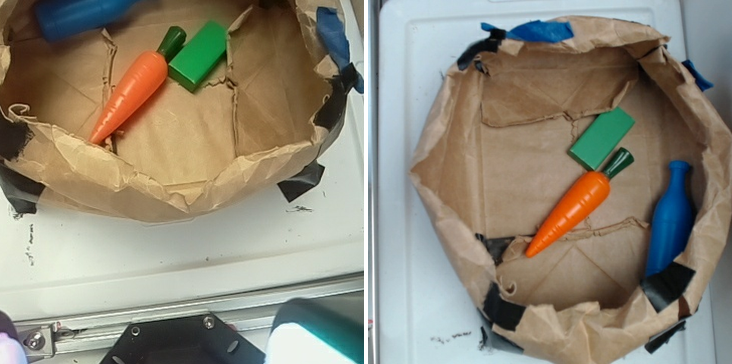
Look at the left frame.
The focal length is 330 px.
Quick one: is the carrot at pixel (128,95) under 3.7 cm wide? Yes.
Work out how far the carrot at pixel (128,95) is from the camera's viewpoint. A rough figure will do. 0.27 m.
